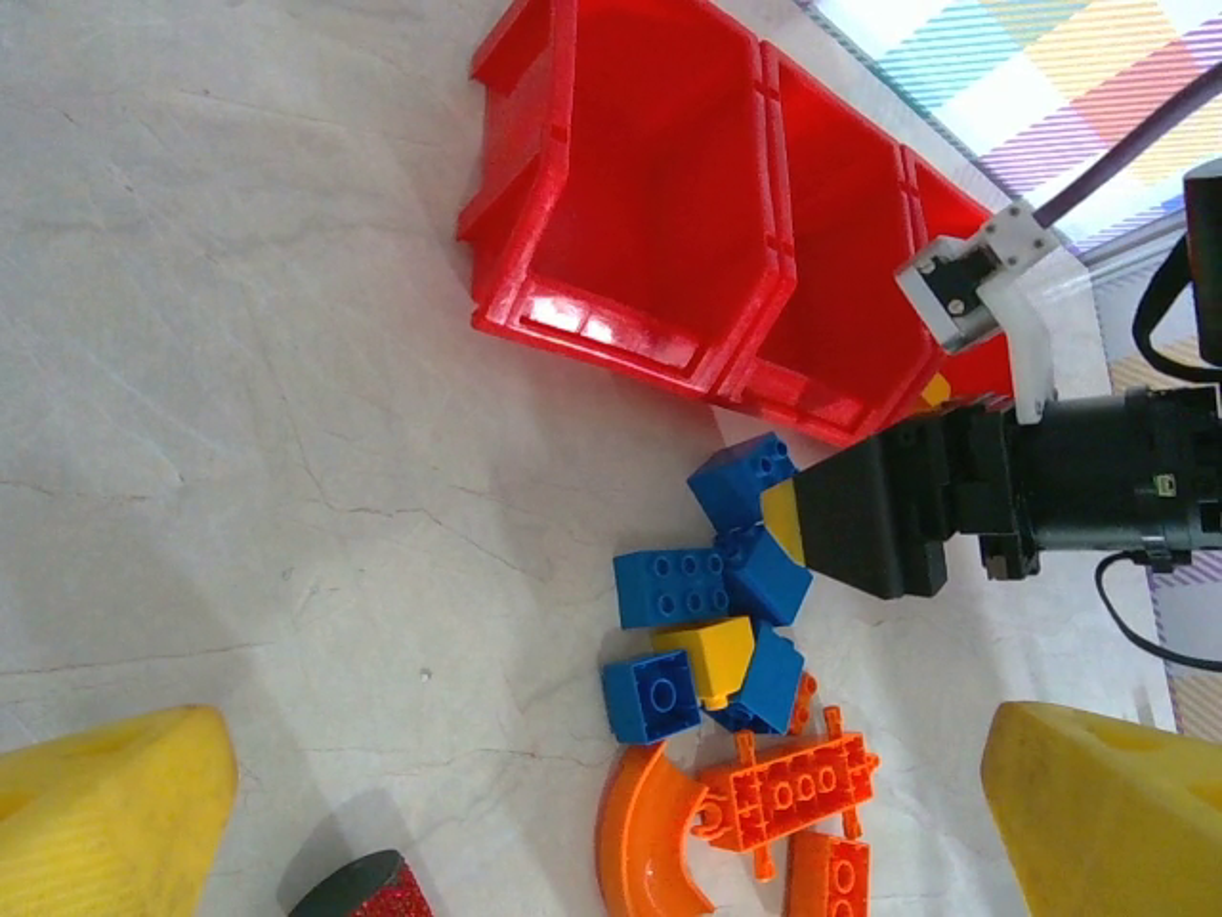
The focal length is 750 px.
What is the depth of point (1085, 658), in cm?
59.6
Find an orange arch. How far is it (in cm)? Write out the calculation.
Location: (648, 841)
Edge pixels: (596, 836), (687, 829)
Apparent size = √((687 - 596)² + (836 - 829)²) = 91 px
Physical size ≈ 3.7 cm
Distance = focal length × physical size / apparent size = 750 × 3.7 / 91 = 30.5 cm
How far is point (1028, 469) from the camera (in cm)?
26.6
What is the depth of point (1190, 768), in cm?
7.1
